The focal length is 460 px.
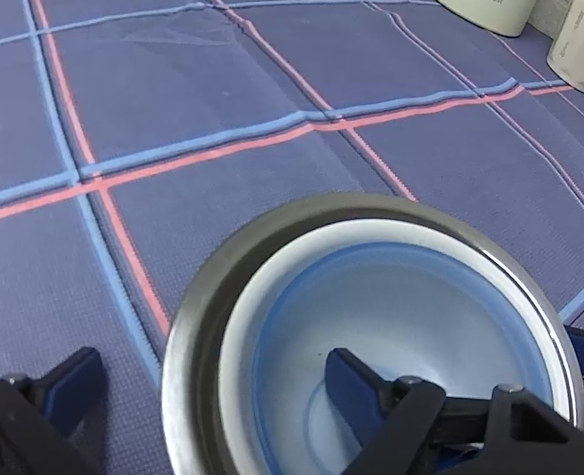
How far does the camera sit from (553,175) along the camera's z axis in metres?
0.298

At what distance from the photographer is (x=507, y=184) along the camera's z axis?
0.273 m

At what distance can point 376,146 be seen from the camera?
26.3 centimetres

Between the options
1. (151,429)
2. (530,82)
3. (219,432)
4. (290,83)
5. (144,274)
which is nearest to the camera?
(219,432)

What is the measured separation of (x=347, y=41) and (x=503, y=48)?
0.720ft

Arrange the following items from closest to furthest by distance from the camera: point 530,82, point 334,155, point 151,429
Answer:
point 151,429 → point 334,155 → point 530,82

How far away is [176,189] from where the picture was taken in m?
0.208

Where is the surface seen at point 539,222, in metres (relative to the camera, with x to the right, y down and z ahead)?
(0.156, -0.010, 0.260)

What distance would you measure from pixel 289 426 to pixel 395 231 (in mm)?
71

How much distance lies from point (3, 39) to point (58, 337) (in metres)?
0.243

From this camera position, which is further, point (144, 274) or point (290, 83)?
point (290, 83)

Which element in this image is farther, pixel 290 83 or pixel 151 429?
pixel 290 83

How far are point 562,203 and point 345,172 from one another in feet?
0.542

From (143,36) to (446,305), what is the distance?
26.4cm

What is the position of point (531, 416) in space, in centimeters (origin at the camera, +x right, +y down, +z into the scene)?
(5.3, 3.8, 8.5)

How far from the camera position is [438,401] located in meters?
0.091

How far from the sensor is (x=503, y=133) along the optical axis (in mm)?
314

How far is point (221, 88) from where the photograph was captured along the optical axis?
0.870 feet

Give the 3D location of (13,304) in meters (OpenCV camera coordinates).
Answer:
(-0.107, 0.026, 0.153)

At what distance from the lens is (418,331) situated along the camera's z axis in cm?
15.8

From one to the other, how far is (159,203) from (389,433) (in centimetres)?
15.4

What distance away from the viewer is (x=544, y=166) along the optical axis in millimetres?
303

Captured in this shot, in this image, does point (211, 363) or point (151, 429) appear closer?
point (211, 363)
